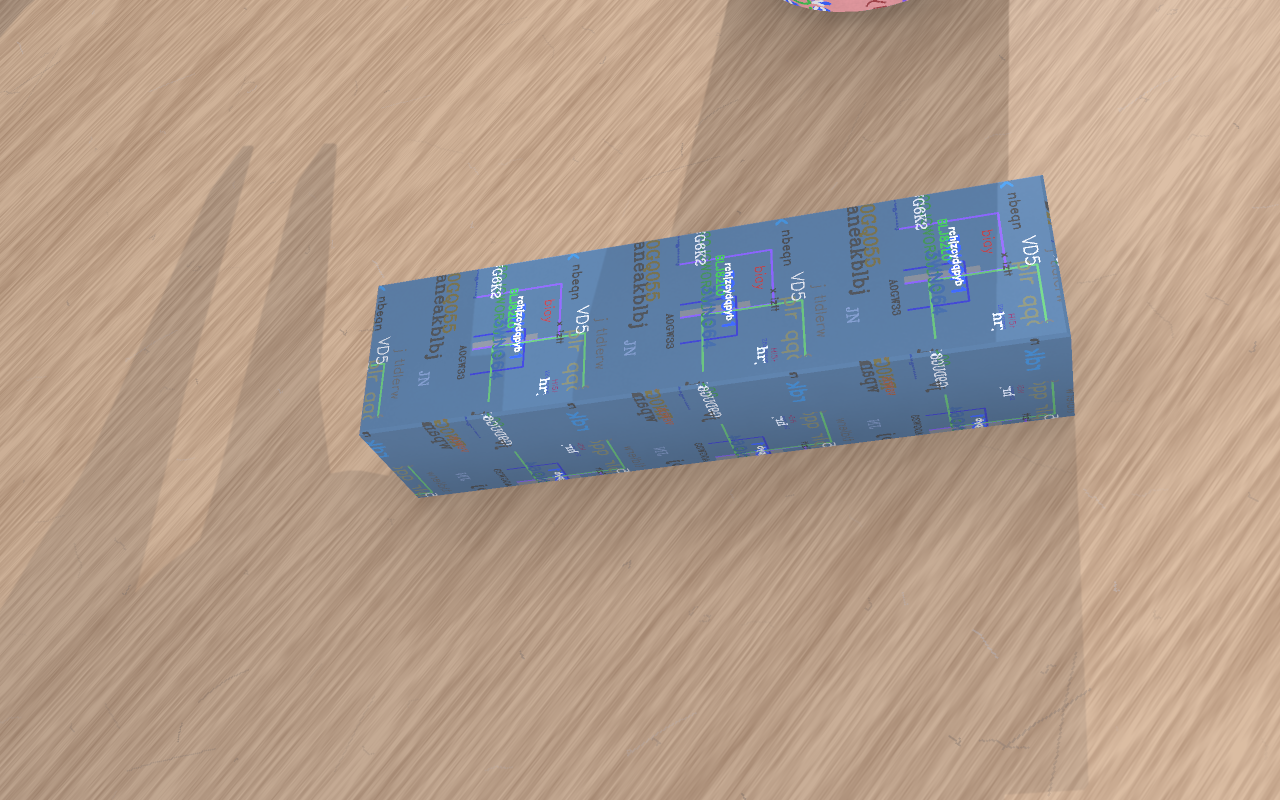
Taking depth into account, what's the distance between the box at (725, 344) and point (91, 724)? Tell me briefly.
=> Somewhere around 205 mm.
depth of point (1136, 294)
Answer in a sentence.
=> I'd say 360 mm.
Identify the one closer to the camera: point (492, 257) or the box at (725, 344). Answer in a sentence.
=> That's the box at (725, 344).
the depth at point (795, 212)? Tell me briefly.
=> 404 mm from the camera.
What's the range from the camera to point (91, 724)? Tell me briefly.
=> Approximately 385 mm.
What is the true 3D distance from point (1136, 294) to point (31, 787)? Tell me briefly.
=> About 323 mm apart.
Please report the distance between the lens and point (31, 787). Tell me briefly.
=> Roughly 381 mm.
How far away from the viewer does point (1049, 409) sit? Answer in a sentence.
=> It's about 345 mm away.
